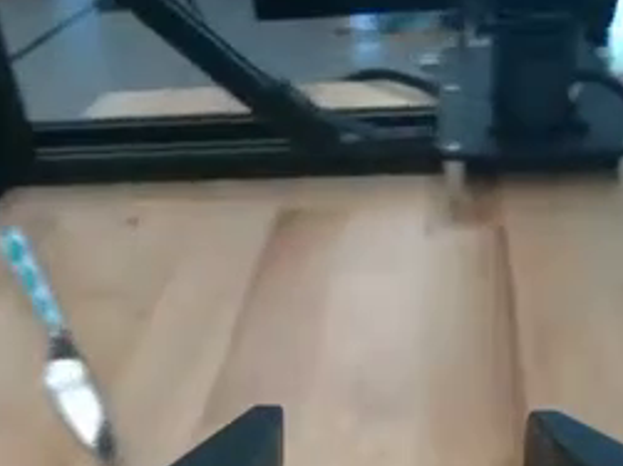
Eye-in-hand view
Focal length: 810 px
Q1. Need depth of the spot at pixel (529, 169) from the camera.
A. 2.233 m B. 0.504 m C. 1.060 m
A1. B

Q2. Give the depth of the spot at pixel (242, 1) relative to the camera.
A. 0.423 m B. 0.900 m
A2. B

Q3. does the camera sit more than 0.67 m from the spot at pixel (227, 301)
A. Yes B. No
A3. B

